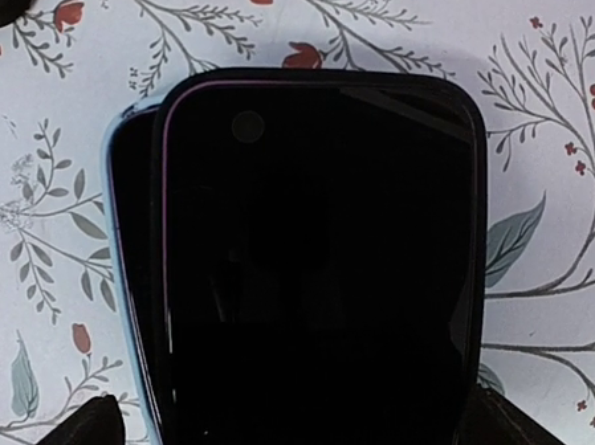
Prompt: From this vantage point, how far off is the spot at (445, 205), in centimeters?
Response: 9.6

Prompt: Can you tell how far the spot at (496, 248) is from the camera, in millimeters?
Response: 120

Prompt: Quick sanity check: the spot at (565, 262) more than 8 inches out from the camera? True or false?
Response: false

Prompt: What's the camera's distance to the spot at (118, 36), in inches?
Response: 4.7

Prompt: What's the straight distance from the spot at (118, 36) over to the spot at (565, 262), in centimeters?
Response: 15.1

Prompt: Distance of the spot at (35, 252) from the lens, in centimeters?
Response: 12.4

